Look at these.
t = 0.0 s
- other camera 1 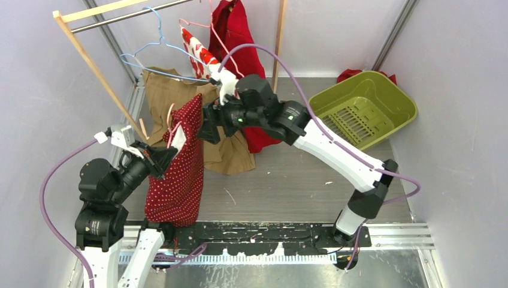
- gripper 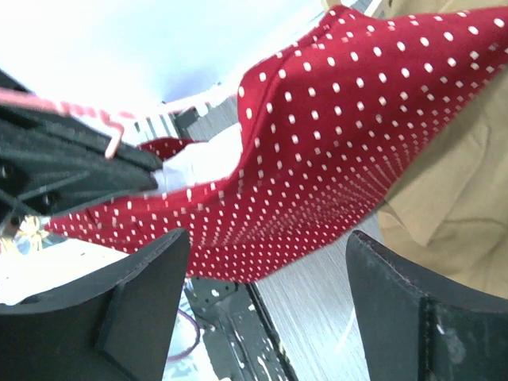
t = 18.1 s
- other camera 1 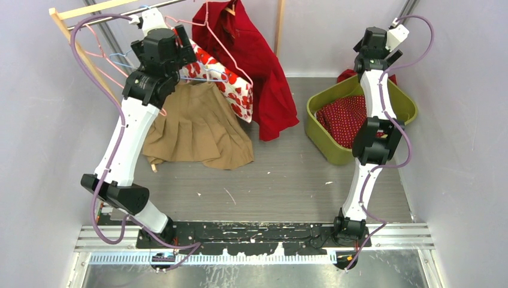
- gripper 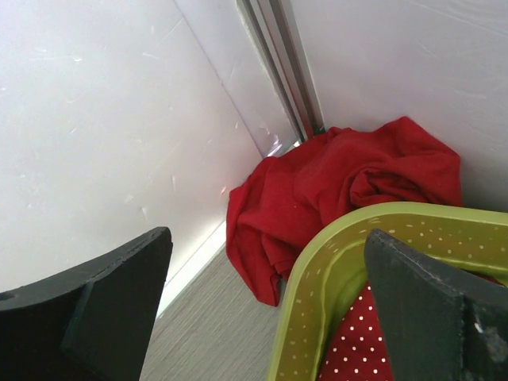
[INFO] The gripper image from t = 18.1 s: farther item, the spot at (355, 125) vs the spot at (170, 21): spot at (355, 125)
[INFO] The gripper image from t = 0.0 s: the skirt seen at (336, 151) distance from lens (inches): 8.2
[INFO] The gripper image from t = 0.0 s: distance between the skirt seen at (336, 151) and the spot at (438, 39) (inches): 3.1
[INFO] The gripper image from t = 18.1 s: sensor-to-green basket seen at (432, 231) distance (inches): 9.1
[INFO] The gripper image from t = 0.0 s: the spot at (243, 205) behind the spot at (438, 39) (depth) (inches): 3.3
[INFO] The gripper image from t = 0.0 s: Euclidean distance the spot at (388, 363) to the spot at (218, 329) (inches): 18.6
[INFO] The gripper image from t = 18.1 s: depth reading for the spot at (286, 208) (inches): 14.1
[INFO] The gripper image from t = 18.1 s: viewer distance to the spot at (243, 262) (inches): 15.9
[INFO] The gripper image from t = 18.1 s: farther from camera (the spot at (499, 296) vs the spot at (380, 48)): spot at (380, 48)
